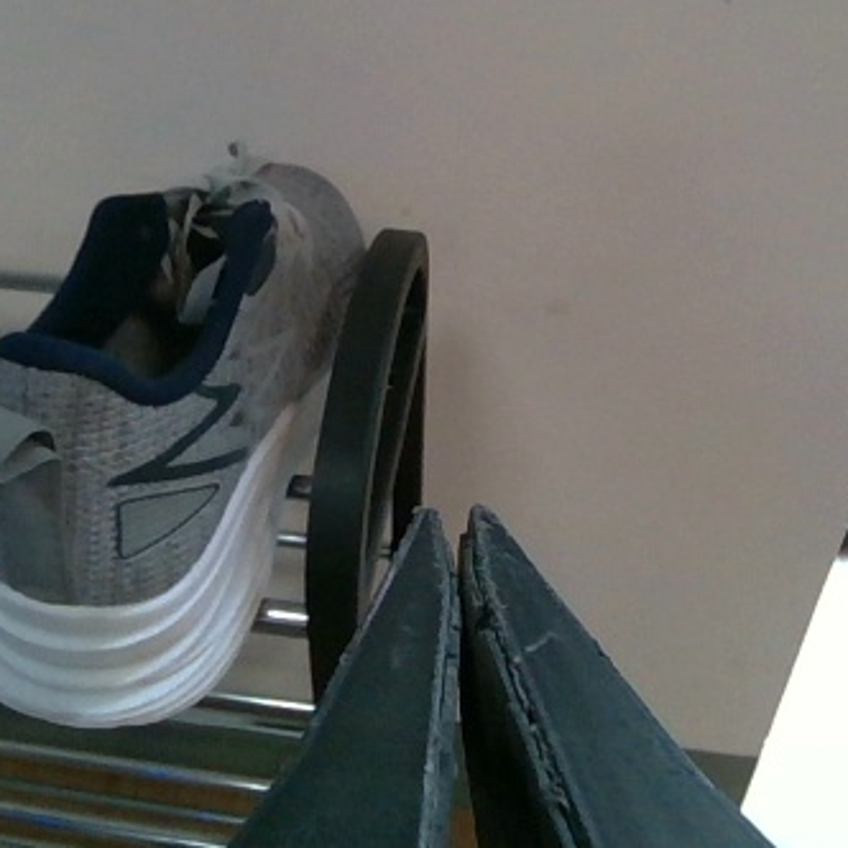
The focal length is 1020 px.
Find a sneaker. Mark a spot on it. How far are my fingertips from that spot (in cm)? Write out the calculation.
Where the fingertips would meet: at (453, 539), depth ~ 10.0 cm
Sneaker: at (157, 438), depth ~ 26.3 cm
Forward = object depth - fingertip depth = 26.3 - 10.0 = 16.3 cm
Right of the fingertips ~ -6.4 cm
Down from the fingertips ~ 1.0 cm
Distance = sqrt(forward**2 + right**2 + down**2) = sqrt(16.3**2 + (-6.4)**2 + 1.0**2) = 17.5 cm
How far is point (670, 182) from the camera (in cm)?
45.1
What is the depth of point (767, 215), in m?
0.46
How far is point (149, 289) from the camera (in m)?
0.33
